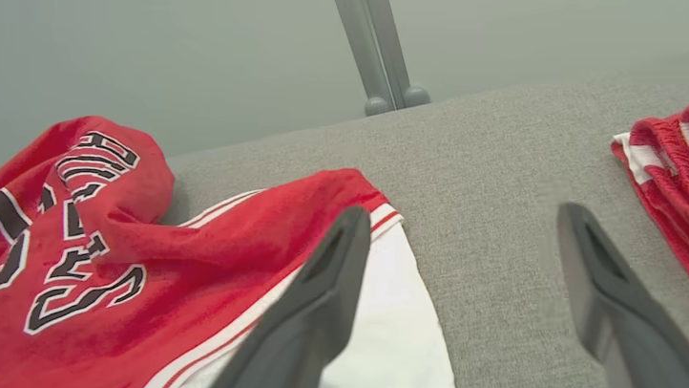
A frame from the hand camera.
Query: Compute the depth of the spot at (62, 320) in camera coordinates.
Result: 29 centimeters
Query: How far back from the lens is the spot at (480, 176)?
Result: 31 centimeters
Query: Range to the spot at (535, 99)?
Result: 38 centimeters
